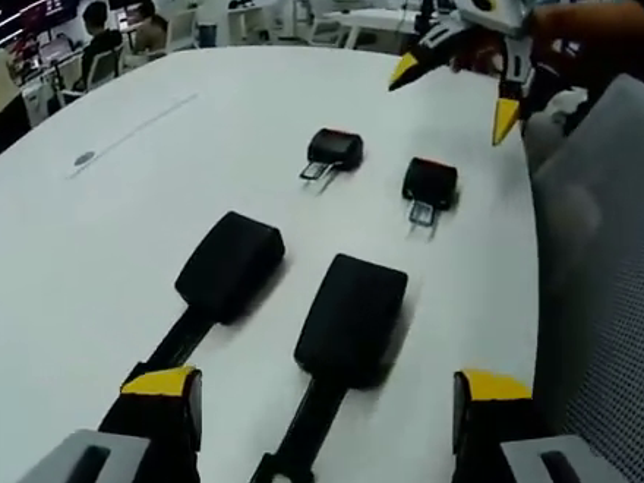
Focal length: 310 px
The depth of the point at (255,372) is 0.183 m.
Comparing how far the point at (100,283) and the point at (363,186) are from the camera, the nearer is the point at (100,283).
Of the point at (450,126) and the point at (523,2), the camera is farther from the point at (450,126).
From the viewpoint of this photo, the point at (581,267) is 0.192 m away.
